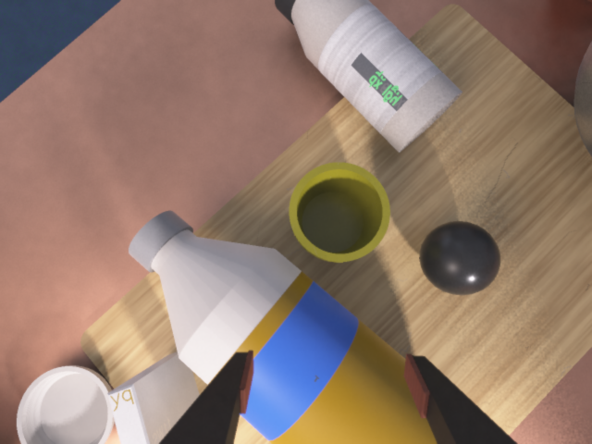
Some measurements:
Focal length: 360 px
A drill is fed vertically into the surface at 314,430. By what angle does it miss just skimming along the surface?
approx. 73°
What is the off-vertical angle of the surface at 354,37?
approx. 70°
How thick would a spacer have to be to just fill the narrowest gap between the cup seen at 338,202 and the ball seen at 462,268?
approx. 1.0in
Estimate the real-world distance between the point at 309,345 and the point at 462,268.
approx. 3.4in
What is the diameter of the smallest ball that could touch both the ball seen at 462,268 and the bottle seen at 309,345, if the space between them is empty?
approx. 1.6in
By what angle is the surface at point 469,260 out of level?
approx. 11°
